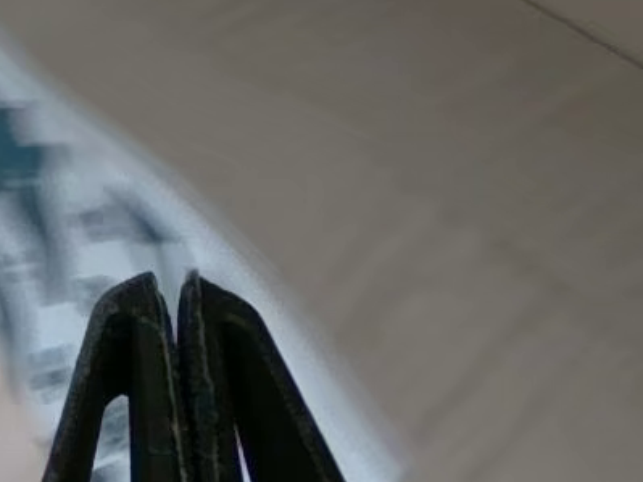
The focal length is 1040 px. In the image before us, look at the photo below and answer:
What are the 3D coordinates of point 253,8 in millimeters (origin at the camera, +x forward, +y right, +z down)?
(413, -28, -89)

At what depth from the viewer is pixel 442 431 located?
30.0cm

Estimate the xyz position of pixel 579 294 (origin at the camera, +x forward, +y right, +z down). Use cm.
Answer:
(33.5, 7.5, 1.7)

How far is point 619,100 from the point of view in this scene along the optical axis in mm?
391

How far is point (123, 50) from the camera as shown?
39.5 centimetres

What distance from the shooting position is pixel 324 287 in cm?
33.3

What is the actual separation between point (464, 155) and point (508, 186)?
0.73 inches

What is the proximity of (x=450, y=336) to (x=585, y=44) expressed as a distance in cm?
14.1

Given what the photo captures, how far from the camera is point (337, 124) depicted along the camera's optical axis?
37.7 centimetres

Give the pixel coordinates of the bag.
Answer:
(12, 194)

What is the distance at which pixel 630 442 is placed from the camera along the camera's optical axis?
0.991 feet

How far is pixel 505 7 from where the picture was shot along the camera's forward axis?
42.1 centimetres

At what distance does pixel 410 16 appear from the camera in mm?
415
